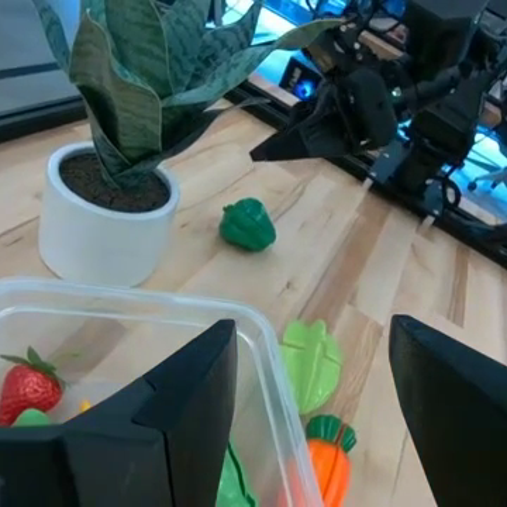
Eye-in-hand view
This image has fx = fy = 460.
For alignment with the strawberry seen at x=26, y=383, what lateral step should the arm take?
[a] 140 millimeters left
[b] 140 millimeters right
a

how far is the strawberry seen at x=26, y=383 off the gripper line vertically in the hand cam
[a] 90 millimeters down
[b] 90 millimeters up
a

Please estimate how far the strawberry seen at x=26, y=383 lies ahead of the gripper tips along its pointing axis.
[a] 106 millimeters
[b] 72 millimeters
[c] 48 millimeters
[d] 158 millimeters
a

